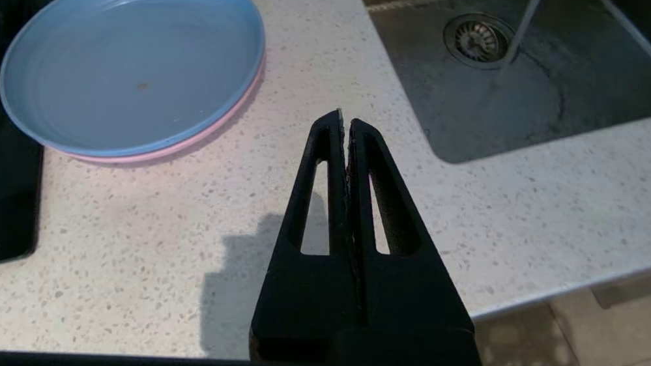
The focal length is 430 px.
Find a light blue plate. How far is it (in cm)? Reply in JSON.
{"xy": [132, 60], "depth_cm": 33.7}
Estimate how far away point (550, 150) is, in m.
0.310
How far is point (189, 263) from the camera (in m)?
0.272
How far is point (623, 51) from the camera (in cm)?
65.4
